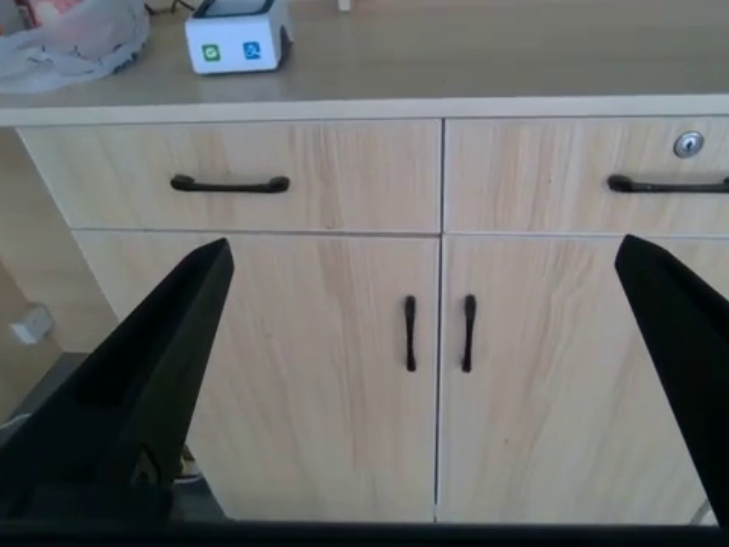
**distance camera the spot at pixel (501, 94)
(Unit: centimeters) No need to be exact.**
42 centimeters

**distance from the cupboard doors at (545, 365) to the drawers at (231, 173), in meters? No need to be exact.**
0.44 meters

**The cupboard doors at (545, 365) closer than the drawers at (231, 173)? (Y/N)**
N

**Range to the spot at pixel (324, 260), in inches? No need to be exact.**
22 inches

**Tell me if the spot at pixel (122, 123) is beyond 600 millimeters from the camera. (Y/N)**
N

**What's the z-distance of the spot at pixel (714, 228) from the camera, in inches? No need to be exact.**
19 inches

